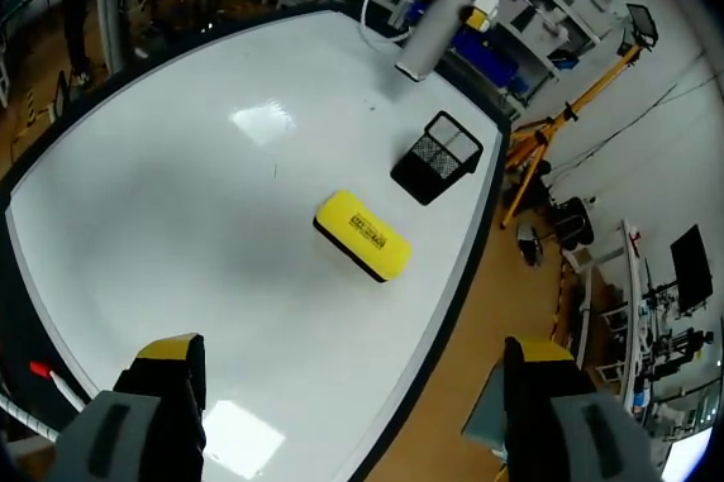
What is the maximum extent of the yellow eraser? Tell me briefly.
0.111 meters, roughly.
